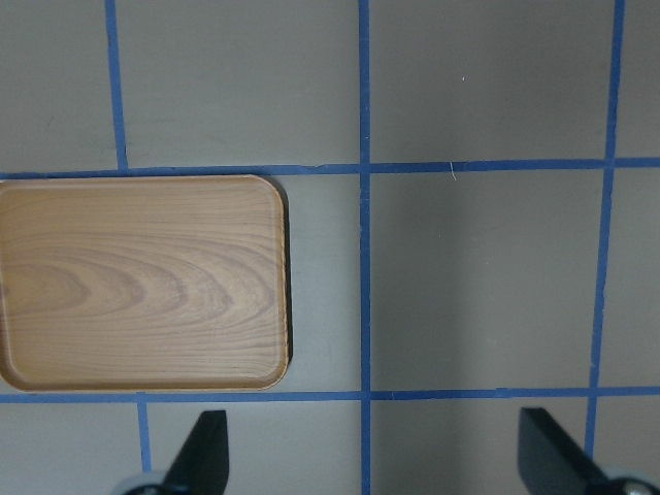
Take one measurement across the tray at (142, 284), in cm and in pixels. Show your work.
Actual size ≈ 22.5 cm
Edges: (143, 179), (145, 389)
Size in pixels = sqrt((145 - 143)^2 + (389 - 179)^2) = 210 px
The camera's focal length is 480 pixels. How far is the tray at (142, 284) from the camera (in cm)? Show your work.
Depth = focal length * actual size / size in pixels = 480 * 22.5 / 210 = 51.4 cm
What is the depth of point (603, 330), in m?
0.498
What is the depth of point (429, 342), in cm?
50.3
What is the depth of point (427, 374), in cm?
50.8
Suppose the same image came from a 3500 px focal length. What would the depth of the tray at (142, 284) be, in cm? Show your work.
Depth = focal length * actual size / size in pixels = 3500 * 22.5 / 210 = 375.0 cm
